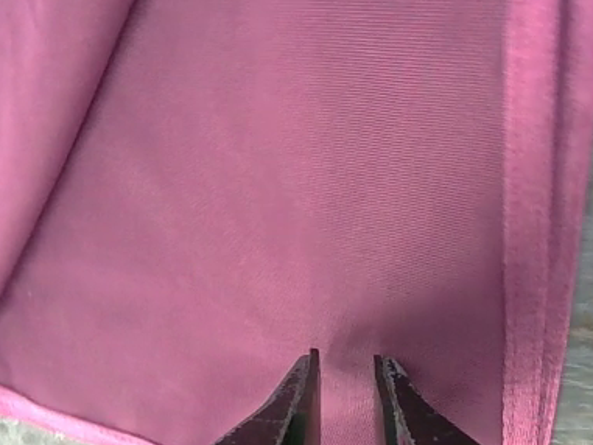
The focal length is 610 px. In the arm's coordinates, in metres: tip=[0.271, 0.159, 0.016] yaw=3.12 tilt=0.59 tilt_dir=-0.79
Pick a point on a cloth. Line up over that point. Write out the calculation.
Cloth: pixel (179, 151)
Going straight down, the gripper lands at: (359, 355)
Error right in the picture ≈ -0.049 m
Error up in the picture ≈ 0.048 m
Picture right, in the arm's axes = (cos(yaw), sin(yaw)) = (cos(3.12), sin(3.12)) = (-1.000, 0.022)
Picture up, in the arm's axes = (-sin(yaw), cos(yaw)) = (-0.022, -1.000)
Move = error right * picture right + error up * picture up = -0.049 * (-1.000, 0.022) + 0.048 * (-0.022, -1.000) = (0.048, -0.049) m
Target = tip + move = (0.271, 0.159) + (0.048, -0.049) = (0.319, 0.110) m
Length of the move = sqrt(0.048^2 + (-0.049)^2) = 0.069 m
Already lined up (within 0.02 m)? 0.069 >= 0.02, so no
